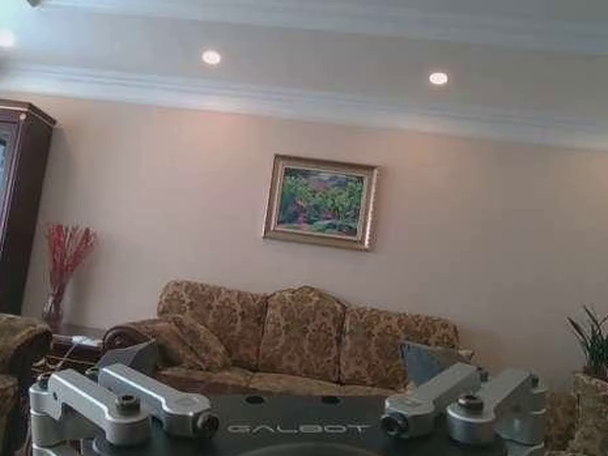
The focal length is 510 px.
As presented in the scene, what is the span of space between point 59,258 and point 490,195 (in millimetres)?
3222

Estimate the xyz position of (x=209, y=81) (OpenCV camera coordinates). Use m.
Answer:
(-0.738, -1.146, 3.960)

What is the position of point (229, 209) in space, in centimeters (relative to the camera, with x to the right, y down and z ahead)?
(-57.2, -14.0, 388.0)

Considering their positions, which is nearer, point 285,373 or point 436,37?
point 436,37

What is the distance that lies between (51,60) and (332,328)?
2993 millimetres

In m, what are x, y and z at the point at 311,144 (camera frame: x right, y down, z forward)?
(0.053, -0.641, 3.957)

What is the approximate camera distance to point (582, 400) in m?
2.463

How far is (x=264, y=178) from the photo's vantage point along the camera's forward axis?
3.916 meters

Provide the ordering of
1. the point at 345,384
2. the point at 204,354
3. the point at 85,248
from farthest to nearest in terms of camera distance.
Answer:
the point at 85,248 → the point at 345,384 → the point at 204,354

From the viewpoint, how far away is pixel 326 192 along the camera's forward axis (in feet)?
12.756

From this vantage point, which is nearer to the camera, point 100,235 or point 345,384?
point 345,384

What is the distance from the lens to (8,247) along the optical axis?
3.509m

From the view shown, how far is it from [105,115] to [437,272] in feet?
9.305

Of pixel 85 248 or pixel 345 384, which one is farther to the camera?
pixel 85 248

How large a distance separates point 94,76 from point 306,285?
2.371 metres

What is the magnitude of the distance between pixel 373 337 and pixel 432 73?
180.2cm

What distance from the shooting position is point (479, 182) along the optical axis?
3.930 m

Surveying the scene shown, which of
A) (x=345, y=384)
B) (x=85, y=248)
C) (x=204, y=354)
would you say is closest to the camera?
(x=204, y=354)

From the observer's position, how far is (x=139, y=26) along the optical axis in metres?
3.230

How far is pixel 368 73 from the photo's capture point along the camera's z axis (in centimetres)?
360.7

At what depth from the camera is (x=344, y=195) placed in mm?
3886

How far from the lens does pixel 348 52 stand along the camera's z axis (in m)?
3.326

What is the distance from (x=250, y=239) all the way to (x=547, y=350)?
7.413 feet
